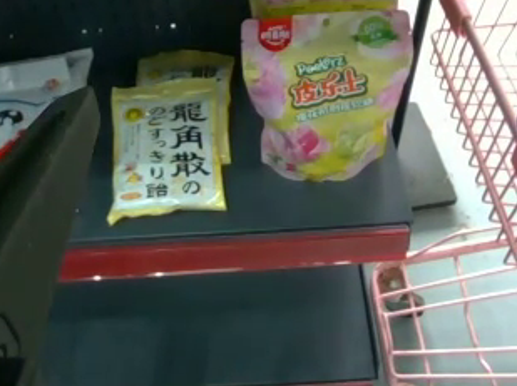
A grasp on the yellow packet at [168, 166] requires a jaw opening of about 11.7cm.
